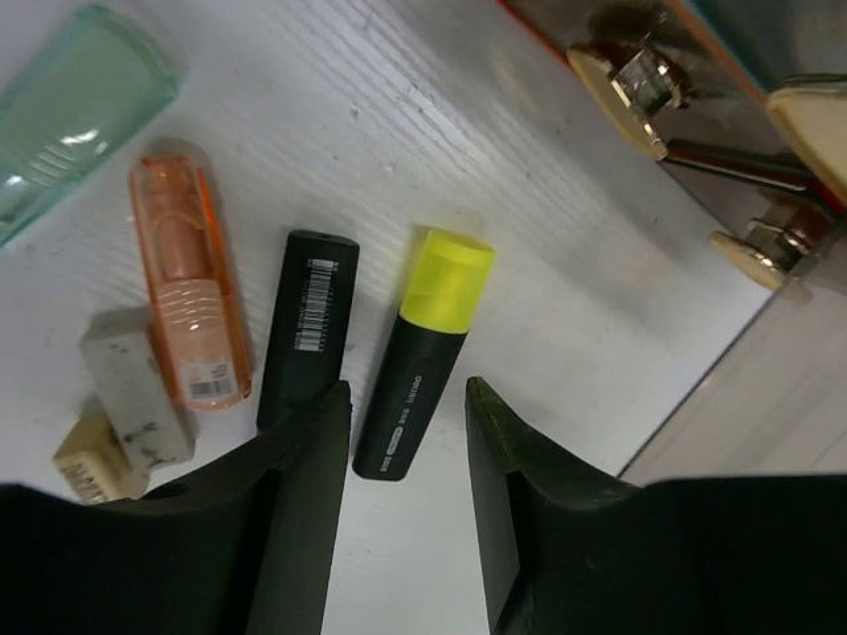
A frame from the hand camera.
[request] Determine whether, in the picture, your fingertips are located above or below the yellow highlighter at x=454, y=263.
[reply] below
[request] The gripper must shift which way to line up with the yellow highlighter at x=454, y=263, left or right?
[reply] right
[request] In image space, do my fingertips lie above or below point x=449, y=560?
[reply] above
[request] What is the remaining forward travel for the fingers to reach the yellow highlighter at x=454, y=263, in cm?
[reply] 4.7 centimeters
